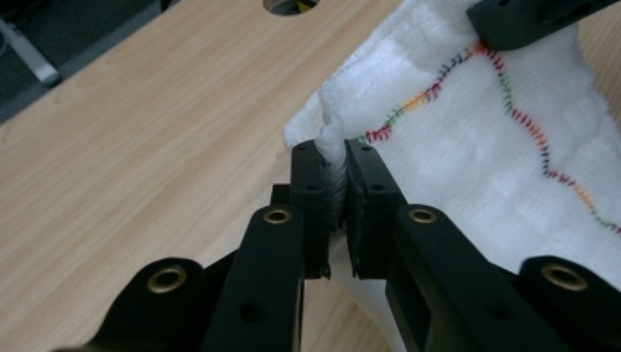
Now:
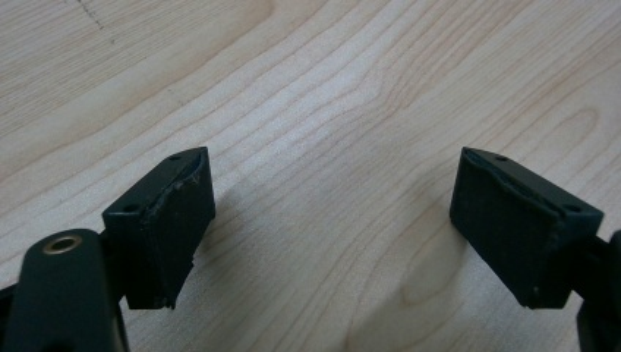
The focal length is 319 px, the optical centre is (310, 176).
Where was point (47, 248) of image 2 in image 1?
on the gripper
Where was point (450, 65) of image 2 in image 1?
out of view
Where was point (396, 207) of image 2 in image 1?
out of view
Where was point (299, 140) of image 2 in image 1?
out of view
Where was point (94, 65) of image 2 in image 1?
out of view
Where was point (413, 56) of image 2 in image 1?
out of view
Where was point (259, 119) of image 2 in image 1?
out of view
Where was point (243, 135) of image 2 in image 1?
out of view
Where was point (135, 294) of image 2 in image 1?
on the gripper
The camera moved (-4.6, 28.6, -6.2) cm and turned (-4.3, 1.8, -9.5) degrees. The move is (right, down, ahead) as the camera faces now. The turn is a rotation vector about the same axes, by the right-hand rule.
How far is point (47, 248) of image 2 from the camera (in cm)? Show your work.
In image 1: it moves with the camera, so can't triangulate
Depth: about 6.0 cm
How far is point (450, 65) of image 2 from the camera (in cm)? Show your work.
In image 1: out of view, so can't triangulate
Depth: about 12.7 cm
